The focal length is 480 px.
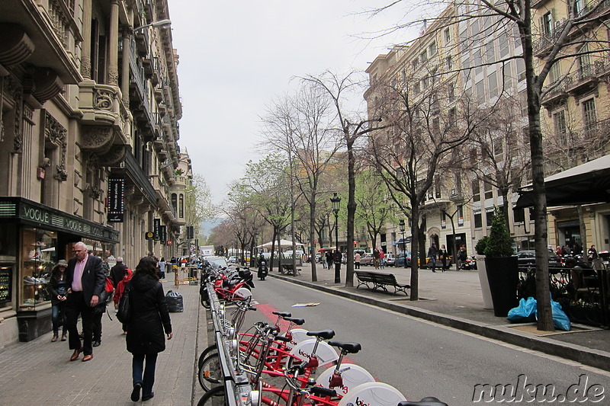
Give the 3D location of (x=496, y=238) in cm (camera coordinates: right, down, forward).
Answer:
(448, 84, 1114)

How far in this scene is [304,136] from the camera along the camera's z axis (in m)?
28.3

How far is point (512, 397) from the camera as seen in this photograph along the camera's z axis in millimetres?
5945

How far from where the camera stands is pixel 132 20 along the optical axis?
71.2 ft

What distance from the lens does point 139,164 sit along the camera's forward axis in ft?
87.9

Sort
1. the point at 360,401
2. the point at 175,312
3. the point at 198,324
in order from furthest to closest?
the point at 175,312 → the point at 198,324 → the point at 360,401

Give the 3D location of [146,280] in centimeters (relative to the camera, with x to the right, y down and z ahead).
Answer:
(-189, 93, 568)

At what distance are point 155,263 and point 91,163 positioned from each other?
12358 millimetres

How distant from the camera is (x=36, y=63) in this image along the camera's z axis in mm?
10273

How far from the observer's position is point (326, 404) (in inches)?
155

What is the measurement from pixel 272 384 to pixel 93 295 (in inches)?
127

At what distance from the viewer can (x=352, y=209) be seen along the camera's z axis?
21203mm

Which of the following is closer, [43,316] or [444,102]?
[43,316]

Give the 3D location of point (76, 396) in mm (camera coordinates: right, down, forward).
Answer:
(-2816, 2388, 5863)

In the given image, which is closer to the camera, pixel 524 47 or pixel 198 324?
pixel 524 47

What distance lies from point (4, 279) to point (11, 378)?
11.5 feet

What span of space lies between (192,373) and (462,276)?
24.5 metres

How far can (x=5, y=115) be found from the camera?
1016 centimetres

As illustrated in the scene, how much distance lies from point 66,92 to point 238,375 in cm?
1328

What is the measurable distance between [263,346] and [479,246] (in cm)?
845

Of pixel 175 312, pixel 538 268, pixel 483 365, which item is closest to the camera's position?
pixel 483 365

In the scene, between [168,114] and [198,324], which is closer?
[198,324]

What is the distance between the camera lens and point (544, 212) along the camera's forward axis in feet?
31.1
